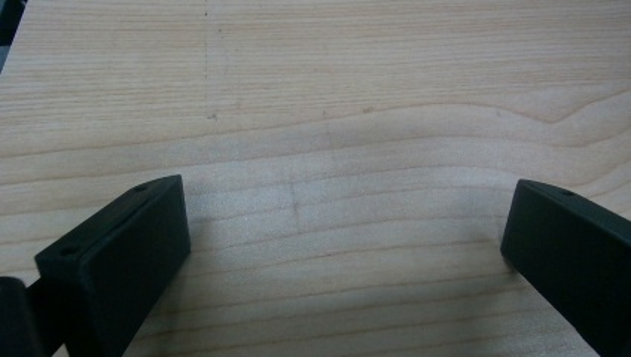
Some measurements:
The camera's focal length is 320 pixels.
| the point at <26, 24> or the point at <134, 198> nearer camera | the point at <134, 198> |
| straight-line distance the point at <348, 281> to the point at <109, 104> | 109mm |
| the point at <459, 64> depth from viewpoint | 130mm |
